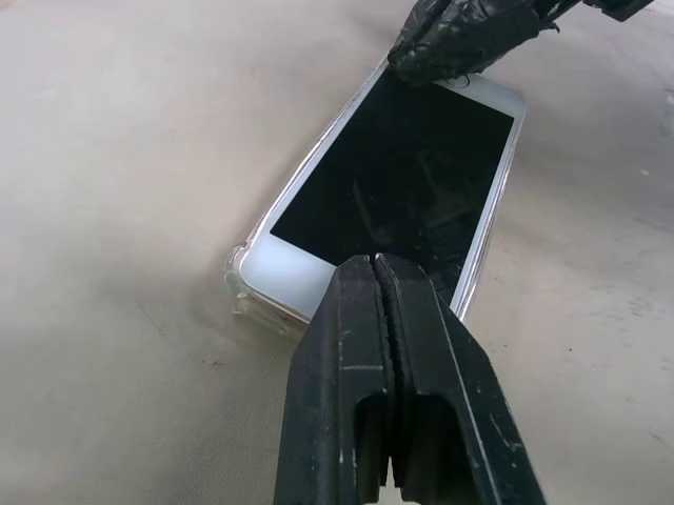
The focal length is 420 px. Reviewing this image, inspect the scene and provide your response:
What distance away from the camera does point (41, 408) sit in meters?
0.085

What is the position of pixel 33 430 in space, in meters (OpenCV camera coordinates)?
(-0.061, 0.036, 0.082)

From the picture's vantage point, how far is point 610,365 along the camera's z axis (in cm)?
11.2

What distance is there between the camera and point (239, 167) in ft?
0.408

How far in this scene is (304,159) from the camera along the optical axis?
130mm

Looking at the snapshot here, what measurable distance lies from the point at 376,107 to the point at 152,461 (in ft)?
0.401

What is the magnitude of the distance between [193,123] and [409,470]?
117mm

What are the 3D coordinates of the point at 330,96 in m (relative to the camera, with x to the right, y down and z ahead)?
(-0.002, -0.057, 0.149)

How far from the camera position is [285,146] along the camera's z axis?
0.132 meters

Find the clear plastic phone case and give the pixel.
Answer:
(241, 285)

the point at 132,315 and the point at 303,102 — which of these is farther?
the point at 303,102

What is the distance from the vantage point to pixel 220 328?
0.100 metres

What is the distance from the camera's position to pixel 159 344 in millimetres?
96

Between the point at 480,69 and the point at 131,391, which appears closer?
the point at 131,391

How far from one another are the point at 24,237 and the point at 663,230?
201 millimetres

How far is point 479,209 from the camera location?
0.428 feet
